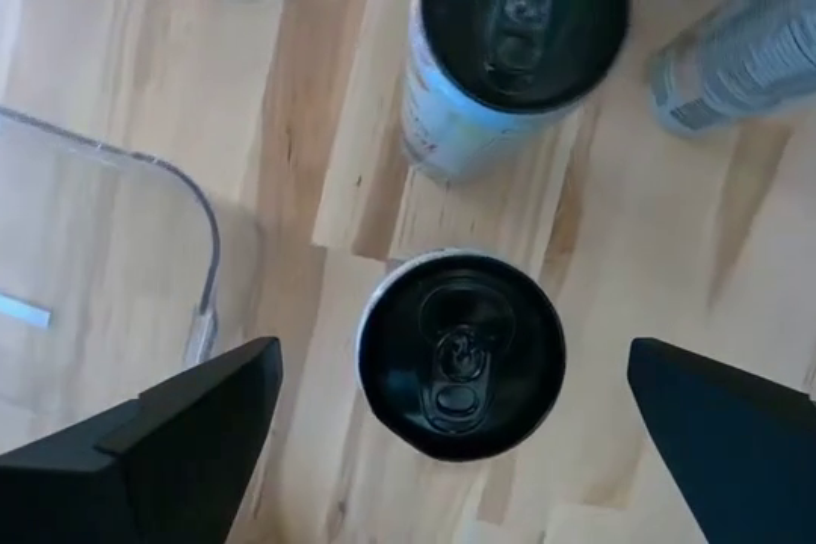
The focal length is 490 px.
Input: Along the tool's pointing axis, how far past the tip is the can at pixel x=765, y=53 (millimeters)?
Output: It's 114 millimeters.
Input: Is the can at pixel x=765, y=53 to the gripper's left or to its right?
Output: For the can at pixel x=765, y=53, it's right.
